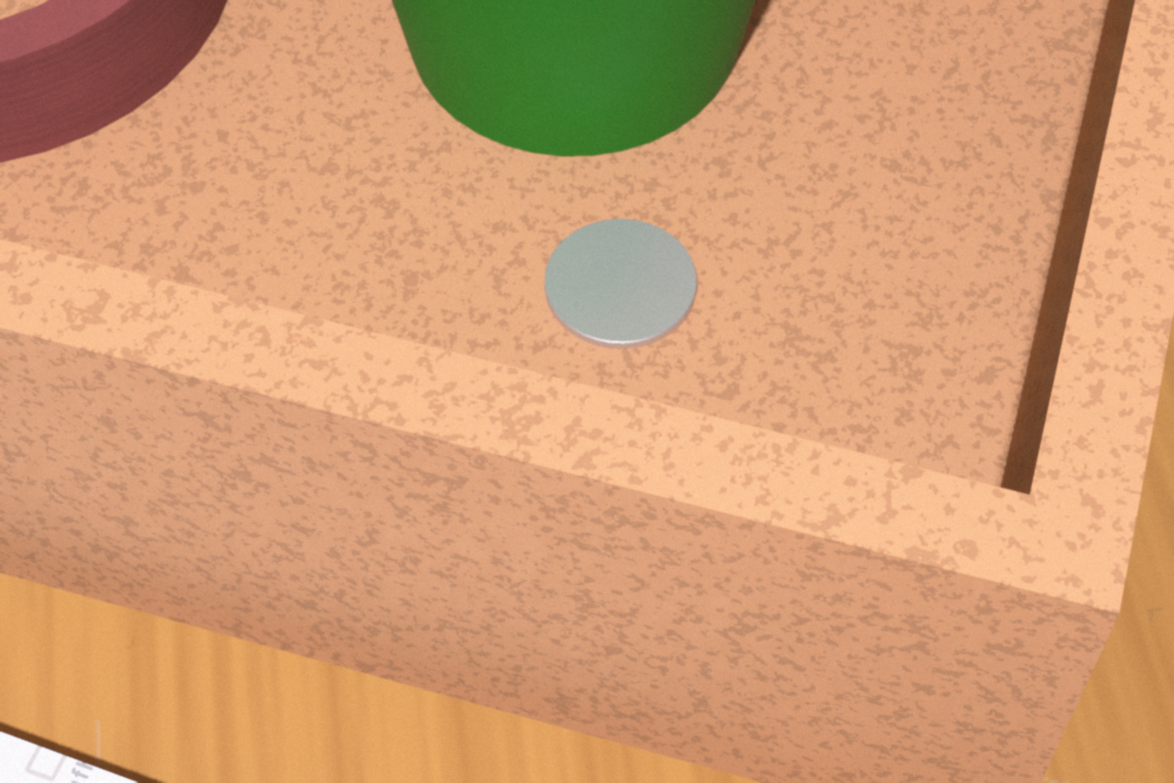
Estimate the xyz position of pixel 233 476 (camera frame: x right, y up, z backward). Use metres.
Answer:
(-0.046, -0.011, -0.274)

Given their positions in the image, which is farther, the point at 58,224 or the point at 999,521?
the point at 58,224

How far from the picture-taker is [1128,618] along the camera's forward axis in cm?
32.0

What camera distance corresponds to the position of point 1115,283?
0.857 feet

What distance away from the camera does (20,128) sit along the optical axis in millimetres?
359

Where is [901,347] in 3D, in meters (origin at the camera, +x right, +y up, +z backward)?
(0.051, 0.007, -0.343)

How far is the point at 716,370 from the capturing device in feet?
1.117

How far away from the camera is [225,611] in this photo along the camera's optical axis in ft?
1.022

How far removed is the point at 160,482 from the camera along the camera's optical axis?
28.2cm

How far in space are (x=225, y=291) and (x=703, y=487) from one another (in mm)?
130

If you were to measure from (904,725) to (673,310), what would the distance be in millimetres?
93

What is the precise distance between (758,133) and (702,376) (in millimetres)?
51

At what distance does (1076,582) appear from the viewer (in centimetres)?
23.9

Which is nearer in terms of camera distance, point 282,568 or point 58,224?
point 282,568

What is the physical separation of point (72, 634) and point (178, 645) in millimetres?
16

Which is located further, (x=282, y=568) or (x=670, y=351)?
(x=670, y=351)

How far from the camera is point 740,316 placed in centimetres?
34.6
